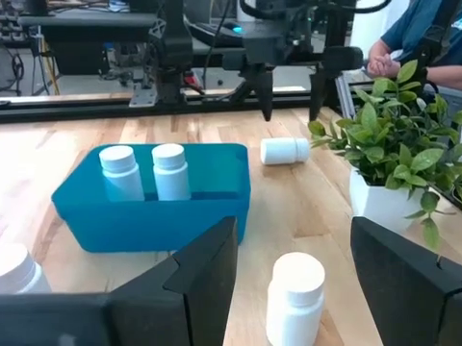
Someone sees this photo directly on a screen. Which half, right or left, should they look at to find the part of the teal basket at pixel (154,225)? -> left
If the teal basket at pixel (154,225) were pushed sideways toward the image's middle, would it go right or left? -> right
